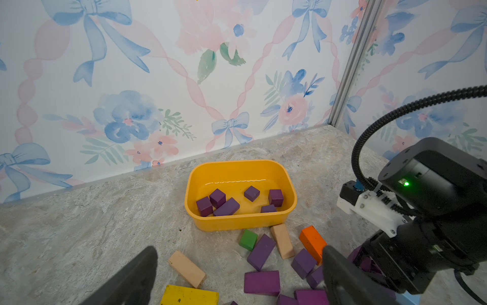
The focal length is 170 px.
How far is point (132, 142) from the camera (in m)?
0.497
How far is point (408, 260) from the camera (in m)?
0.216
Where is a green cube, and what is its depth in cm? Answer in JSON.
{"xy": [249, 238], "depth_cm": 35.2}
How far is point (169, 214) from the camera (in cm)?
40.9
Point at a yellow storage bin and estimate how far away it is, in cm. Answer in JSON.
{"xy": [230, 176], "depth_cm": 47.5}
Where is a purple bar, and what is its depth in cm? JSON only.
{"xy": [264, 246], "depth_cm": 34.2}
